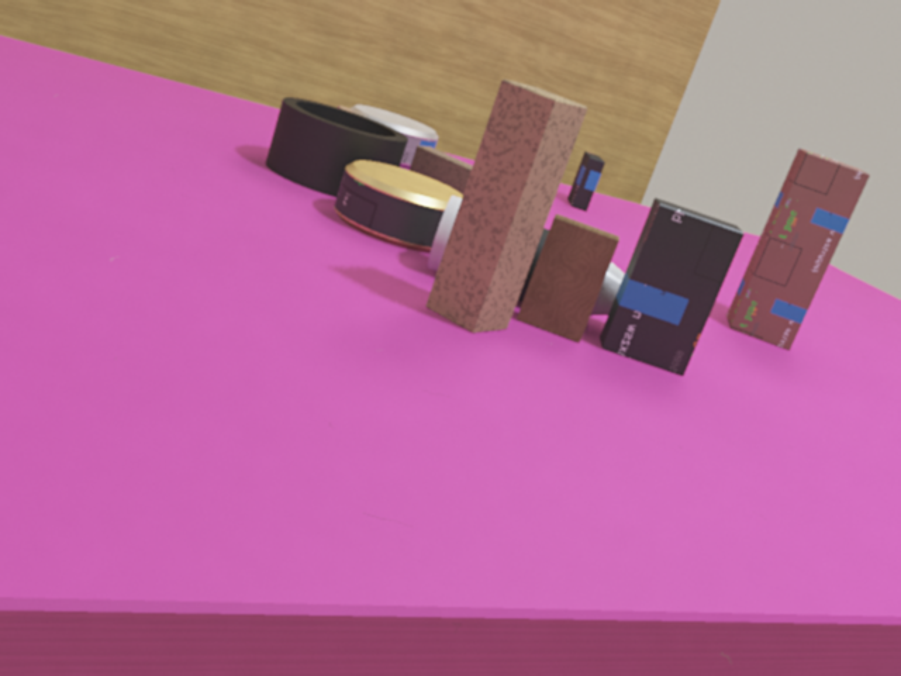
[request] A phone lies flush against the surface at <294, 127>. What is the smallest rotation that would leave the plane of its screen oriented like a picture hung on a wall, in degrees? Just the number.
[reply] 0
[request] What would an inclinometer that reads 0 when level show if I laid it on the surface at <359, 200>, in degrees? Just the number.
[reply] 90
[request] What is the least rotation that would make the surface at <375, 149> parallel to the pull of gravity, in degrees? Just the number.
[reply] 0
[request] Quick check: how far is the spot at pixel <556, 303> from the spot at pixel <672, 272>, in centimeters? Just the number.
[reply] 7
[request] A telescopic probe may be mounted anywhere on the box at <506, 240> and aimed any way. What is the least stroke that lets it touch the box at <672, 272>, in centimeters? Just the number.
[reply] 6
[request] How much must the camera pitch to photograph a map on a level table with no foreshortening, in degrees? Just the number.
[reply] 73
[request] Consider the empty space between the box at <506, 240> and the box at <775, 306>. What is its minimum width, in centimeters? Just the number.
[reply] 25
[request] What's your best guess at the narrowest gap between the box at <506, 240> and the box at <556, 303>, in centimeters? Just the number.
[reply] 2
